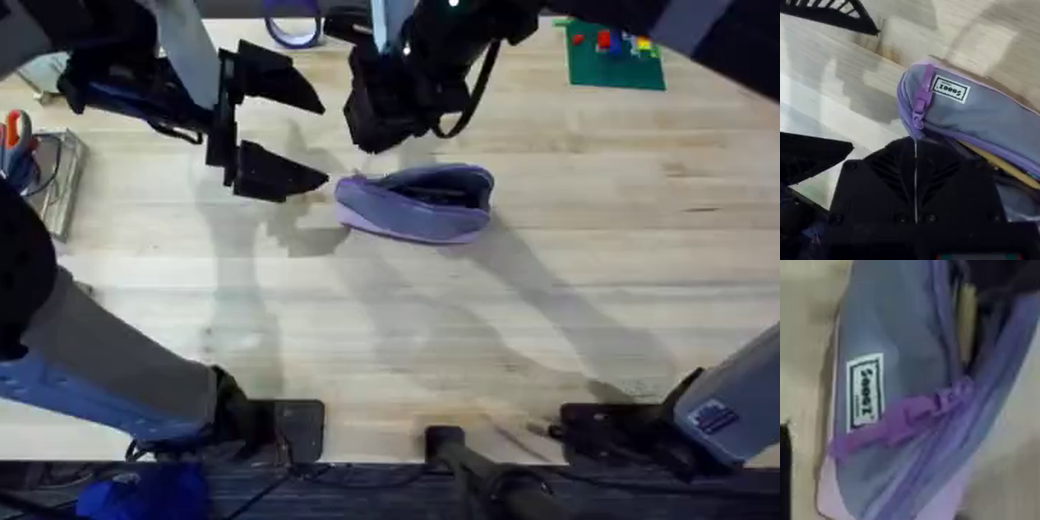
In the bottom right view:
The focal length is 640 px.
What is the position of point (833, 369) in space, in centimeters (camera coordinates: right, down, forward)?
(-4.0, -1.1, 33.6)

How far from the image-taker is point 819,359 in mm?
374

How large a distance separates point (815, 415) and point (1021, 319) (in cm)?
13.0

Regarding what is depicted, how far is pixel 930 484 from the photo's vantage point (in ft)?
0.949

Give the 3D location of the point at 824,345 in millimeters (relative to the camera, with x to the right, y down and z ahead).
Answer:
(-51, -27, 378)

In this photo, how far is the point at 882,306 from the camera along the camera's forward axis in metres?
0.320

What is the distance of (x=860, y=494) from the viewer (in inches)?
11.69

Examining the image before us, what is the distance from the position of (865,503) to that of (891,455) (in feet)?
0.095

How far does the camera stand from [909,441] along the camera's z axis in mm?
284

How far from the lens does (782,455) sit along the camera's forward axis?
0.158 m

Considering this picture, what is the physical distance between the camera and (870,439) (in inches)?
11.44

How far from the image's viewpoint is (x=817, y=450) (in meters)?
0.350

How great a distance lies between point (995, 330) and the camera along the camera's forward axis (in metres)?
0.286

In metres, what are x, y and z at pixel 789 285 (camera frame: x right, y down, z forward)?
(-0.074, -0.065, 0.390)
